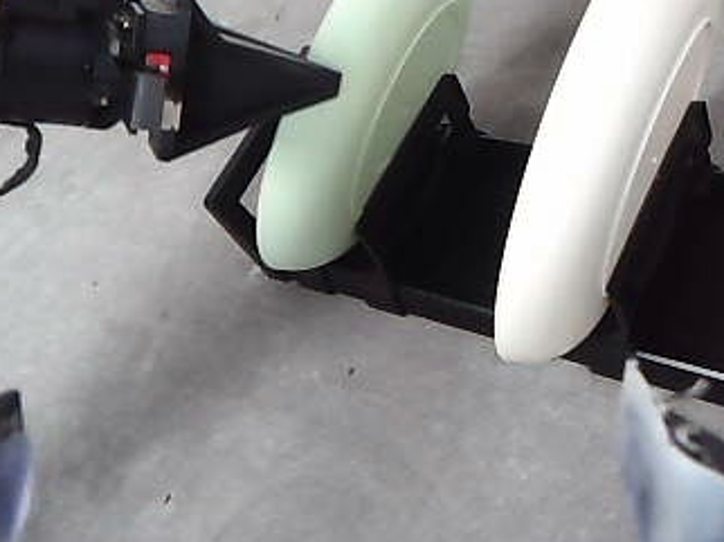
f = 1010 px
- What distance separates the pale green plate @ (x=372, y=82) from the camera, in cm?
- 43 centimeters
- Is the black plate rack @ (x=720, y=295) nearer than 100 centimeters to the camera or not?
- Yes
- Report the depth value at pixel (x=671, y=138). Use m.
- 0.44 meters
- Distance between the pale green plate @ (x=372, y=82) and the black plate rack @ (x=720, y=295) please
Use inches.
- 8 inches
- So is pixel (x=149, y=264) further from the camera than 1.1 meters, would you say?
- No
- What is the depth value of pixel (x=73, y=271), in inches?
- 27 inches
